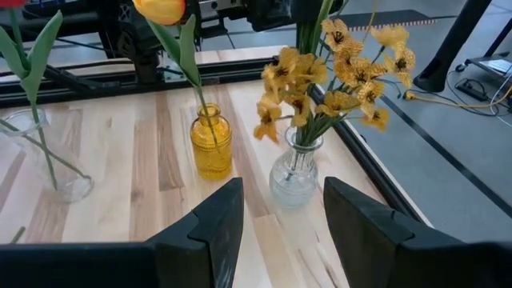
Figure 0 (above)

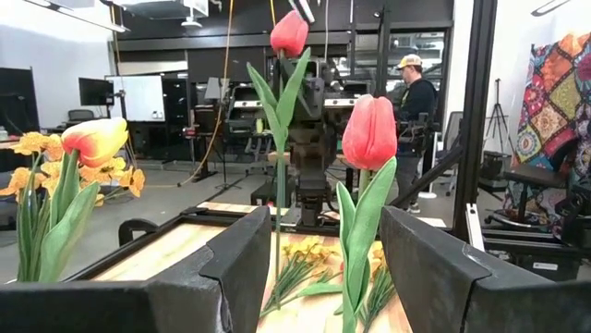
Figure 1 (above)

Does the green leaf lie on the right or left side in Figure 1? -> left
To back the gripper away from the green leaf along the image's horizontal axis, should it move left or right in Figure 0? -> right
